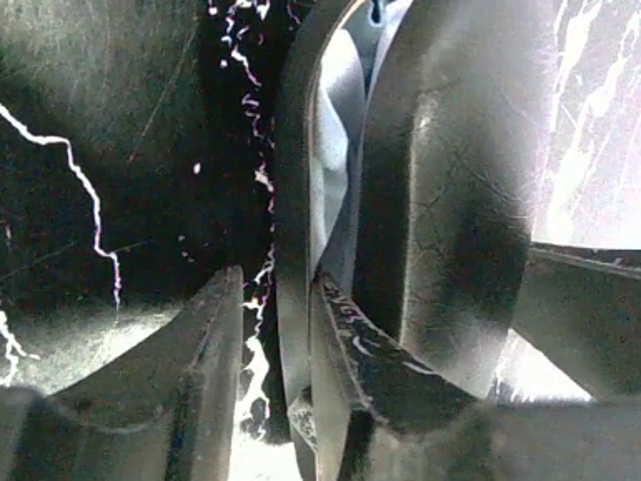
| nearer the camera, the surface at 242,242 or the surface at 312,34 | surface at 312,34 |
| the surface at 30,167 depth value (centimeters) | 11 |
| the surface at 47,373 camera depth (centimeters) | 13 |
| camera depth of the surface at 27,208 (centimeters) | 11 |
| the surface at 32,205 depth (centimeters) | 11 |
